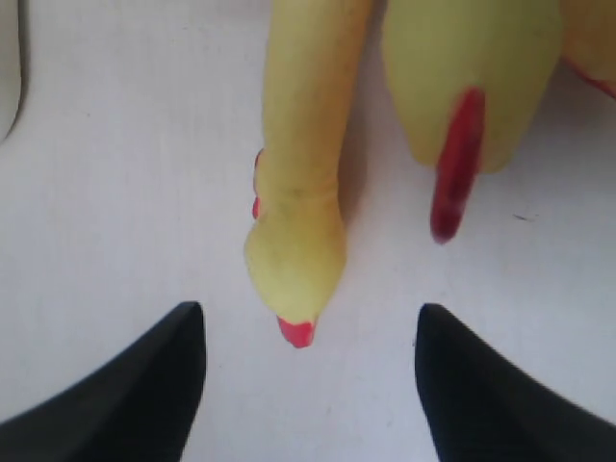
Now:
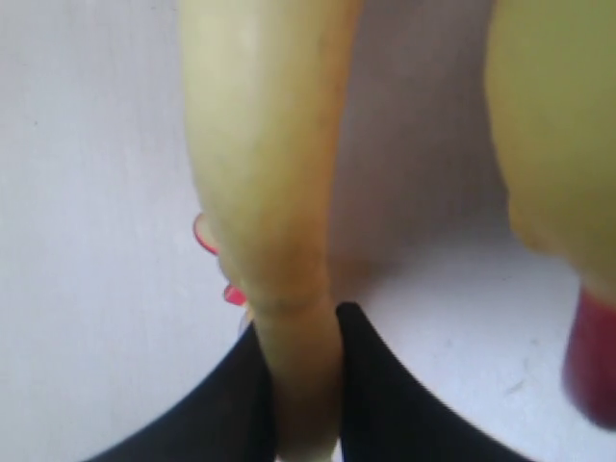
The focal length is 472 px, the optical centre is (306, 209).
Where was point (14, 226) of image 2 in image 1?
[66, 200]
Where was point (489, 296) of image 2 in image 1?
[422, 232]
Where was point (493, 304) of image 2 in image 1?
[425, 237]
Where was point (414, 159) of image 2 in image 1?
[369, 135]
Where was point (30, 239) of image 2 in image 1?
[78, 209]
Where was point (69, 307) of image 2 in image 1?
[108, 263]
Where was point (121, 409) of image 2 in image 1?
hidden
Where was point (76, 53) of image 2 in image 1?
[123, 64]
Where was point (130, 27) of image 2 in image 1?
[166, 45]
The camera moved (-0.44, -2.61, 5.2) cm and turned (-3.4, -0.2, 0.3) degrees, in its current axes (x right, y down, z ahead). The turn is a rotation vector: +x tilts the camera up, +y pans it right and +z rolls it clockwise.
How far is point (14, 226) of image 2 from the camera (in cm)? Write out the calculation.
Same point in image 1: (66, 200)
Lens distortion: small
With the camera's turn undone = (66, 200) rotated by (3.4, 0.2, -0.3) degrees = (67, 173)
Disparity in x = 67 - 14 = 53 px
Pixels from centre = 67 - 306 = -239 px
Depth = (focal length * move right - pixels from centre * move ahead) / disparity = (472 * (-0.44) - (-239) * 5.2) / 53 = (-207.68 - (-1242.8)) / 53 = 1035.12 / 53 = 19.5 cm
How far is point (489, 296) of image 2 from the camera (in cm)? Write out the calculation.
Same point in image 1: (422, 232)
Lens distortion: small
With the camera's turn undone = (422, 232) rotated by (3.4, 0.2, -0.3) degrees = (424, 203)
Disparity in y = 203 - 296 = -93 px
Pixels from centre = 203 - 209 = -6 px
Depth = (focal length * move down - pixels from centre * move ahead) / disparity = (472 * (-2.61) - (-6) * 5.2) / (-93) = (-1231.92 - (-31.2)) / (-93) = -1200.72 / (-93) = 12.9 cm
